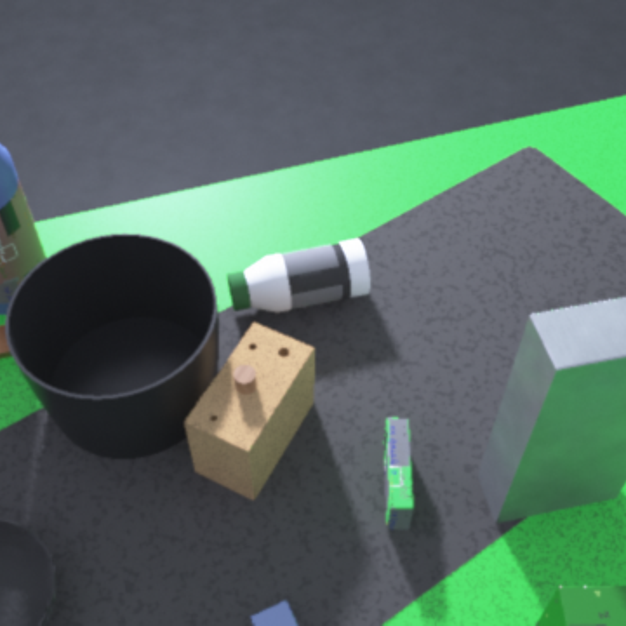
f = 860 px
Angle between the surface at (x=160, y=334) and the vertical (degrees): 90
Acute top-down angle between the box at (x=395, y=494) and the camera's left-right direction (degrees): 89
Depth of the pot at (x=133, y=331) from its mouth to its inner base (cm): 8.5
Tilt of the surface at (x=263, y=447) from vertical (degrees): 1
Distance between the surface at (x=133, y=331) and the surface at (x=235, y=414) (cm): 15.5
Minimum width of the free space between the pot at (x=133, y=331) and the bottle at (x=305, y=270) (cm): 2.8
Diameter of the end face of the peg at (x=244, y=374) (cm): 1.4
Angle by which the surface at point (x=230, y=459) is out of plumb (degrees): 0
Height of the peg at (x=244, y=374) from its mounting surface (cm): 1.3
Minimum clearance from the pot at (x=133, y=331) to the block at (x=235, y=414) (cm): 1.0
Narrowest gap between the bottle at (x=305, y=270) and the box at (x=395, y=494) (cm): 12.0
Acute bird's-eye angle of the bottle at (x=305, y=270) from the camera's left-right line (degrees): 15
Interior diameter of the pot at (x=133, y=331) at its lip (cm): 13.5
